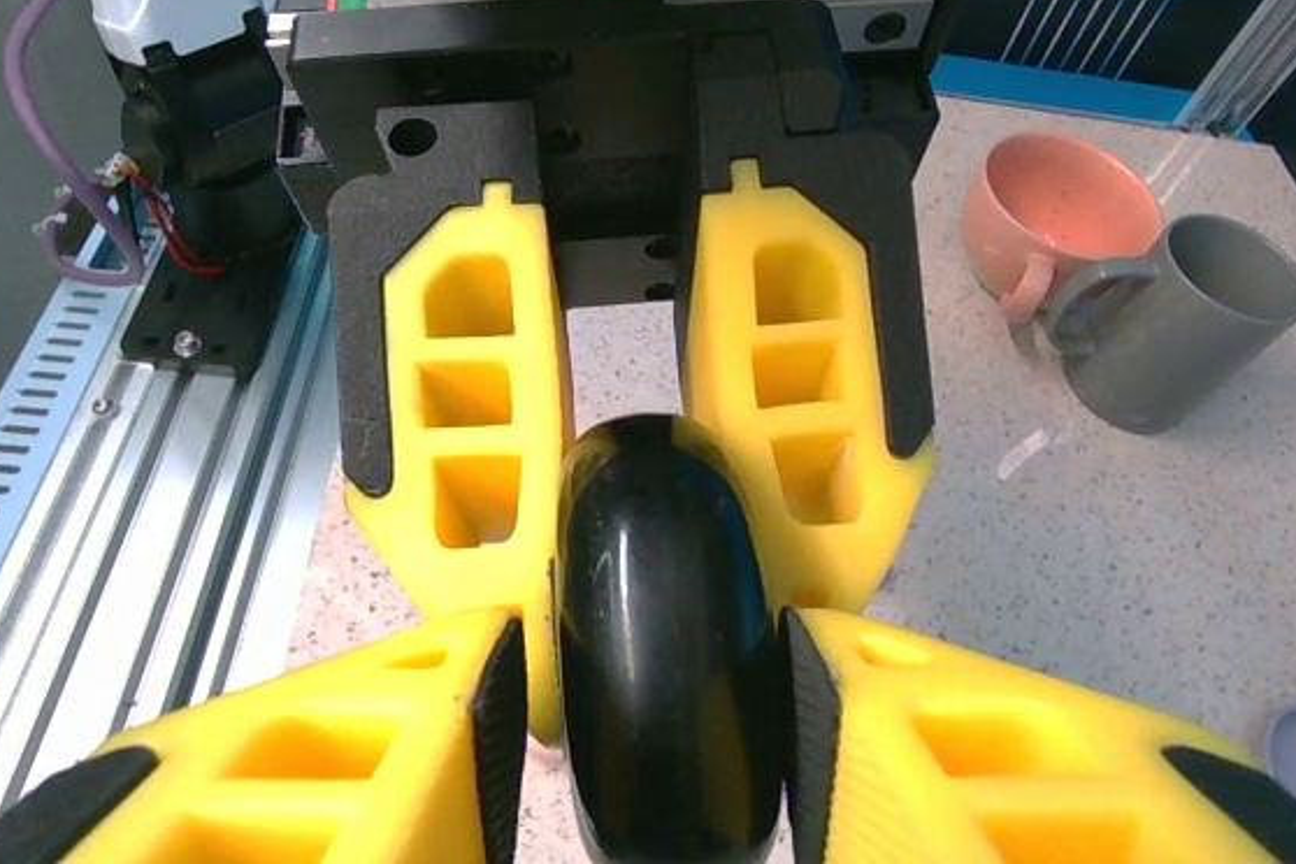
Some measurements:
Assess: is the orange cup at x=1055, y=207 too wide for a finger spread of 0.091 m?
Answer: yes
I'm curious, is the grey mug at x=1153, y=328 narrower than 0.06 m?
Answer: no
The grey mug at x=1153, y=328 needs to end up where the orange cup at x=1055, y=207 is; how far left/right, up/down and forward/back should it go by the camera's axes? Answer in m. Roughly is fine. Use signs: + is left and down and forward.
Answer: (+0.00, -0.08, +0.12)
